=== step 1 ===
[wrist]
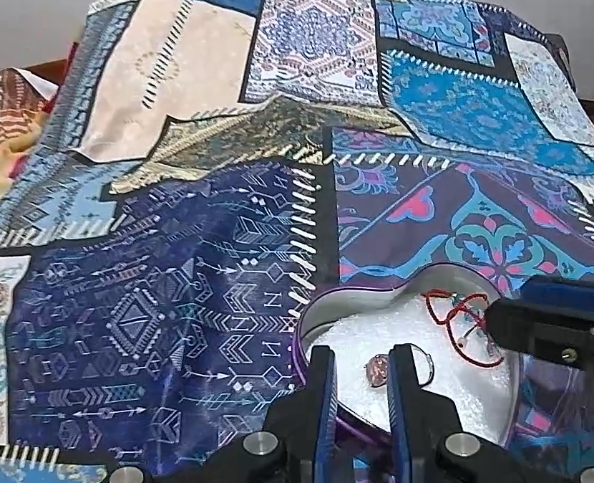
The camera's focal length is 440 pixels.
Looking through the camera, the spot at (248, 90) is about 473 millimeters away.
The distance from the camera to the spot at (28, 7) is 1077 millimeters.
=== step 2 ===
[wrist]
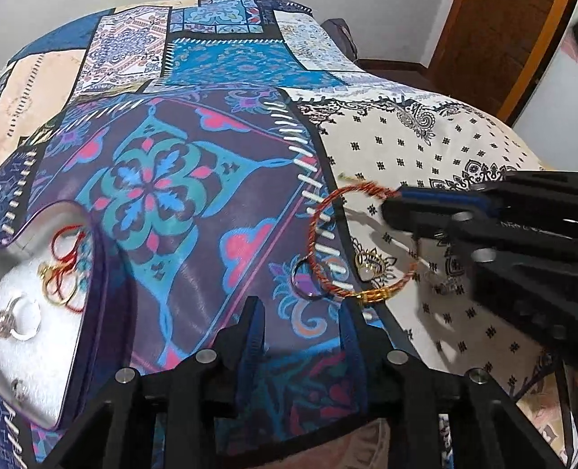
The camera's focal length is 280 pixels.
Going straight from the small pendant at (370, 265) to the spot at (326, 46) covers 507 millimeters.
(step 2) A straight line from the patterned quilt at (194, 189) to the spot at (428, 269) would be 137 millimeters long.
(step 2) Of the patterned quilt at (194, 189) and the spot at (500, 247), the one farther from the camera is the patterned quilt at (194, 189).
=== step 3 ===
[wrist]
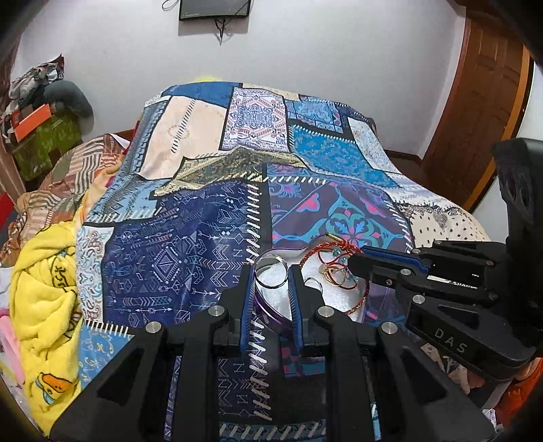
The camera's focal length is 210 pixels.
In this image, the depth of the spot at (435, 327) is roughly 64 millimeters.
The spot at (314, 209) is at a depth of 233 millimeters.
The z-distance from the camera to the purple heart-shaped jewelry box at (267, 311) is 145 millimeters.
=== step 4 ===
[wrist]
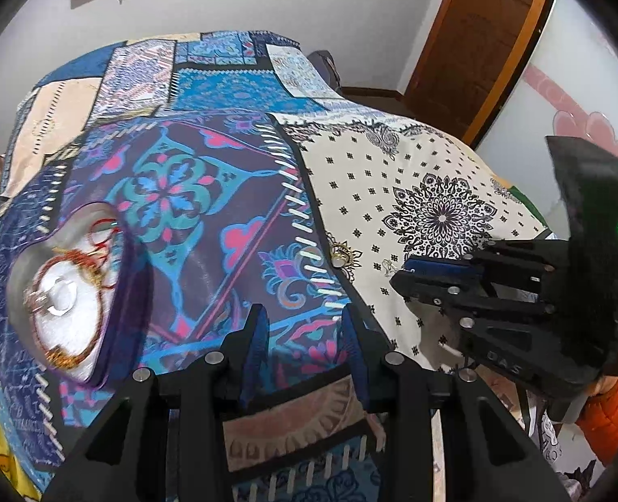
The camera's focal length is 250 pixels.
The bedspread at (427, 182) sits 211 millimeters from the camera.
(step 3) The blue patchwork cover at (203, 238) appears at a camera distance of 186 millimeters.
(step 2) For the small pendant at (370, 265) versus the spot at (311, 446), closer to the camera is the spot at (311, 446).
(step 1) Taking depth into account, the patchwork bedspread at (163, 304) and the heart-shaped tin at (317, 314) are 75 millimeters apart.
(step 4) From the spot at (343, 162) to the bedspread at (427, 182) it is 83 millimeters.
